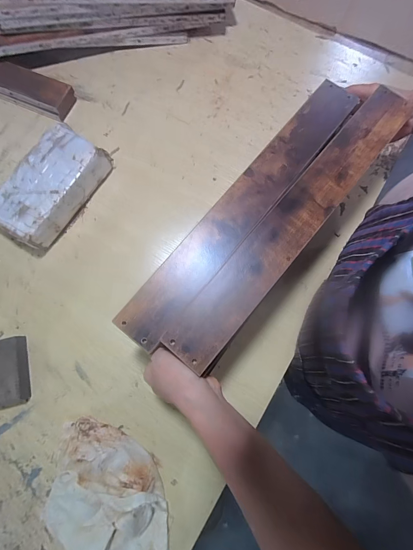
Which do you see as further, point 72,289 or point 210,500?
point 72,289

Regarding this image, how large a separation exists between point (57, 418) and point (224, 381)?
271 millimetres

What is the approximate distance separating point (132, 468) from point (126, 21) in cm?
81.9

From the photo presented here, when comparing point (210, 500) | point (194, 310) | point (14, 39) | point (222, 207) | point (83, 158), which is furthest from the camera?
point (14, 39)

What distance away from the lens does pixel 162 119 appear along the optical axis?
1.797 feet

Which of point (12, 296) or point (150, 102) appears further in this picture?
point (150, 102)

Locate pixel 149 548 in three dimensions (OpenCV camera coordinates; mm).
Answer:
(-81, 389, 372)

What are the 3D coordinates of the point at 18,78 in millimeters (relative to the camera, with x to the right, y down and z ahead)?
(-376, -393, 522)

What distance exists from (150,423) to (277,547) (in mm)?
259

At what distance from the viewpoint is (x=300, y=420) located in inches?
49.85

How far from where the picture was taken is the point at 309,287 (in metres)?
0.463

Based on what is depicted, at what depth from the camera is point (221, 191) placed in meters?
0.506

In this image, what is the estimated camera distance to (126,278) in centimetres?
47.2

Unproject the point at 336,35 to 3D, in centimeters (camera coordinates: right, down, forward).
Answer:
(30.5, -56.5, 61.6)

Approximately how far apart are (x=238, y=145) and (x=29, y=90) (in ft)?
1.413

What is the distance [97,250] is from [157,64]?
0.444 metres

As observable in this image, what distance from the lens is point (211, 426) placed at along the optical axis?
0.262 metres

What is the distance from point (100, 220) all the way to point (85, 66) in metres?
0.379

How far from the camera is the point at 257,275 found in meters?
0.309

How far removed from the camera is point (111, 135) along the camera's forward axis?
0.536 m

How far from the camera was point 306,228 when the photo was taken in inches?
12.66

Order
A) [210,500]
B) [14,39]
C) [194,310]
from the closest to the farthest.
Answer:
[194,310]
[210,500]
[14,39]

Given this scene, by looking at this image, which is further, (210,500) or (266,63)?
(266,63)
